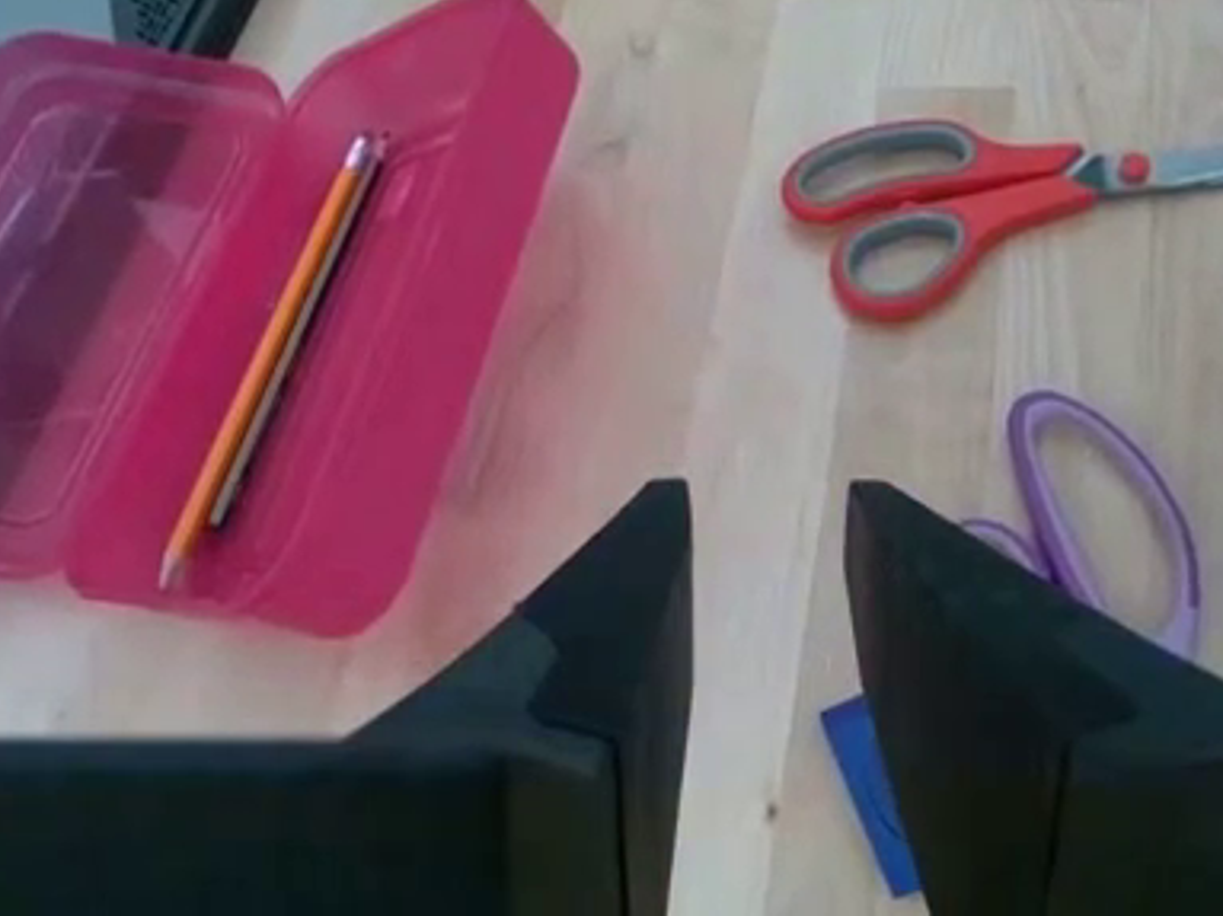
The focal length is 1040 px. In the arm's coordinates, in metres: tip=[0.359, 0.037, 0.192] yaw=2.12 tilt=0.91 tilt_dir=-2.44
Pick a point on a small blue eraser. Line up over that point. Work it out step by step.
Small blue eraser: pixel (838, 726)
Spot straight below the gripper: (859, 802)
Error right in the picture ≈ -0.004 m
Error up in the picture ≈ 0.019 m
Picture right, in the arm's axes = (cos(yaw), sin(yaw)) = (cos(2.12), sin(2.12)) = (-0.522, 0.853)
Picture up, in the arm's axes = (-sin(yaw), cos(yaw)) = (-0.853, -0.522)
Move = error right * picture right + error up * picture up = -0.004 * (-0.522, 0.853) + 0.019 * (-0.853, -0.522) = (-0.014, -0.013) m
New position = tip + move = (0.359, 0.037) + (-0.014, -0.013) = (0.345, 0.024) m
Length of the move = sqrt((-0.014)^2 + (-0.013)^2) = 0.019 m
Already lined up (within 0.02 m)? 0.019 < 0.02, so yes
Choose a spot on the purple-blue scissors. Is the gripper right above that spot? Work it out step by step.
Purple-blue scissors: pixel (1036, 410)
Spot straight below the gripper: (859, 802)
Error right in the picture ≈ 0.063 m
Error up in the picture ≈ 0.106 m
Picture right, in the arm's axes = (cos(yaw), sin(yaw)) = (cos(2.12), sin(2.12)) = (-0.522, 0.853)
Picture up, in the arm's axes = (-sin(yaw), cos(yaw)) = (-0.853, -0.522)
Move = error right * picture right + error up * picture up = 0.063 * (-0.522, 0.853) + 0.106 * (-0.853, -0.522) = (-0.123, -0.002) m
New position = tip + move = (0.359, 0.037) + (-0.123, -0.002) = (0.236, 0.035) m
Length of the move = sqrt((-0.123)^2 + (-0.002)^2) = 0.123 m
Lined up (within 0.02 m)? 0.123 >= 0.02, so no
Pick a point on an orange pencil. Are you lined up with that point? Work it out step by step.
Orange pencil: pixel (247, 410)
Spot straight below the gripper: (859, 802)
Error right in the picture ≈ -0.198 m
Error up in the picture ≈ 0.128 m
Picture right, in the arm's axes = (cos(yaw), sin(yaw)) = (cos(2.12), sin(2.12)) = (-0.522, 0.853)
Picture up, in the arm's axes = (-sin(yaw), cos(yaw)) = (-0.853, -0.522)
Move = error right * picture right + error up * picture up = -0.198 * (-0.522, 0.853) + 0.128 * (-0.853, -0.522) = (-0.006, -0.236) m
New position = tip + move = (0.359, 0.037) + (-0.006, -0.236) = (0.353, -0.199) m
Length of the move = sqrt((-0.006)^2 + (-0.236)^2) = 0.236 m
Lined up (within 0.02 m)? 0.236 >= 0.02, so no
